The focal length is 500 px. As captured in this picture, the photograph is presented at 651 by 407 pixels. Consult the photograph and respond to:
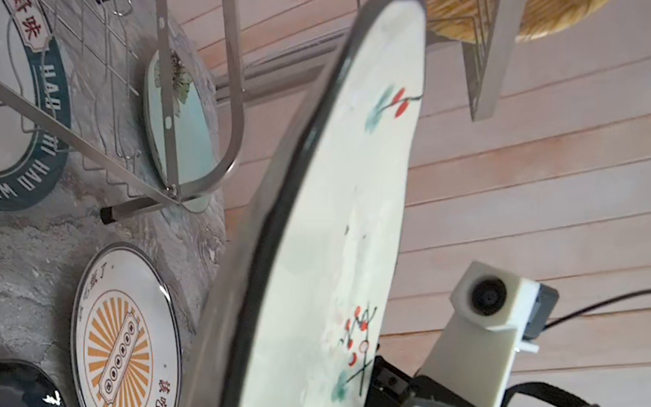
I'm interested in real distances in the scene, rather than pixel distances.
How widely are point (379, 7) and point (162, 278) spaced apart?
458mm

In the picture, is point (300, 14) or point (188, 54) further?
point (300, 14)

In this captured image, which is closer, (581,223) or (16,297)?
(16,297)

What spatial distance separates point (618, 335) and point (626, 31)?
1.285ft

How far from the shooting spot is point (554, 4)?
414mm

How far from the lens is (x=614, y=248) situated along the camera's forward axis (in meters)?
0.824

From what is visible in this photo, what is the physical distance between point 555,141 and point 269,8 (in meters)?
0.454

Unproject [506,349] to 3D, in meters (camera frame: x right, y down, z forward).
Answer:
(0.095, 0.077, 0.305)

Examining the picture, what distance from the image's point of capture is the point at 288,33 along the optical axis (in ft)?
3.001

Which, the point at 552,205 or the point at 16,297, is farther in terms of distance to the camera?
the point at 552,205

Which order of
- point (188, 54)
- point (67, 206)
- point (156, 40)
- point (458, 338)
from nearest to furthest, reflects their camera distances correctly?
point (458, 338) < point (67, 206) < point (156, 40) < point (188, 54)

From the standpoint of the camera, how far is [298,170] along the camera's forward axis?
84mm

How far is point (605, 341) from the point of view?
79.3 cm

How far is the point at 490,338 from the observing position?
0.313m

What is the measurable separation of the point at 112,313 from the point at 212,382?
0.412 meters

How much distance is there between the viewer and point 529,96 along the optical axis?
89.5 centimetres

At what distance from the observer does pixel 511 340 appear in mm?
307

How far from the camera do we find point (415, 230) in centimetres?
86.7

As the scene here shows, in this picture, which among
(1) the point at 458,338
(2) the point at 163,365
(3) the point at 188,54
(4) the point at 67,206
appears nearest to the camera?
(1) the point at 458,338

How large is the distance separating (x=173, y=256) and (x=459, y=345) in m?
0.393

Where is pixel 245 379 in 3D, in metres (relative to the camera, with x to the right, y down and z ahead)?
(-0.011, 0.024, 0.072)

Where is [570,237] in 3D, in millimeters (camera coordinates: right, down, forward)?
(323, 56, 835)

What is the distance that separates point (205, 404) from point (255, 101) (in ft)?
3.012
